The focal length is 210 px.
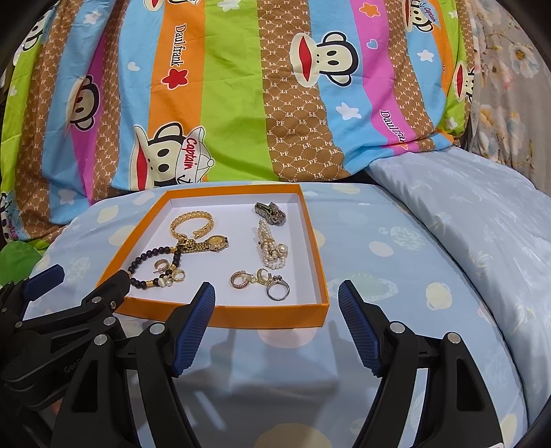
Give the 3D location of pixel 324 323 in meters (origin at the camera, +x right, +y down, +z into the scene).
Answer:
(0.038, 0.073, 0.157)

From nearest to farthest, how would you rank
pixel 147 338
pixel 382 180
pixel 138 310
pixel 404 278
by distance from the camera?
pixel 147 338, pixel 138 310, pixel 404 278, pixel 382 180

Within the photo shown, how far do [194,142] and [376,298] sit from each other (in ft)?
1.491

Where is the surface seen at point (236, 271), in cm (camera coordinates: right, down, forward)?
(-4.0, 3.9, 20.8)

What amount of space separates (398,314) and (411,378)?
0.133 meters

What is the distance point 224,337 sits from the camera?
0.147 meters

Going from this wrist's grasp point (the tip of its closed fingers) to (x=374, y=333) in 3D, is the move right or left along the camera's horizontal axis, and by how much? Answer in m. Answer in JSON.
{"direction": "right", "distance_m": 0.036}

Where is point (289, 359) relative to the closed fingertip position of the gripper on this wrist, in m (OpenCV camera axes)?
(0.008, 0.055, 0.004)

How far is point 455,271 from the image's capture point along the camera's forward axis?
186 mm

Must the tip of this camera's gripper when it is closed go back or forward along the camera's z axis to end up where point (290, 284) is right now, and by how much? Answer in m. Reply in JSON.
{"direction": "forward", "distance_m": 0.064}

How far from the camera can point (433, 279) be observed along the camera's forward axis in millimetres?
182

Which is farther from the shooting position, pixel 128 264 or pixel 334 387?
pixel 128 264

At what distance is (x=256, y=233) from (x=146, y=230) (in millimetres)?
145

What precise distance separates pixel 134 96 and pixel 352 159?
1.737 ft

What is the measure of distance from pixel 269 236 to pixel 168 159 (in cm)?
32.5

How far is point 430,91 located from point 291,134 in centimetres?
53.8

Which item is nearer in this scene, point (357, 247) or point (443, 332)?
point (443, 332)

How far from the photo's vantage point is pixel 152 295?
0.580 ft

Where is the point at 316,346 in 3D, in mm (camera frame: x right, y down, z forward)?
(30, 86, 141)

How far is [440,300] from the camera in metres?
0.159

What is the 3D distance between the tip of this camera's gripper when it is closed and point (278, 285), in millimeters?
64

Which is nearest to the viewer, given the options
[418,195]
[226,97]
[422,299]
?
[422,299]

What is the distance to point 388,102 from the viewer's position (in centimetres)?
46.8

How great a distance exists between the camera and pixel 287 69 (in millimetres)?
412

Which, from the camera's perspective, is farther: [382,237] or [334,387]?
[382,237]

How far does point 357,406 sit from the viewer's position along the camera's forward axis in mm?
98

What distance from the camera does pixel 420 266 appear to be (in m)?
0.200
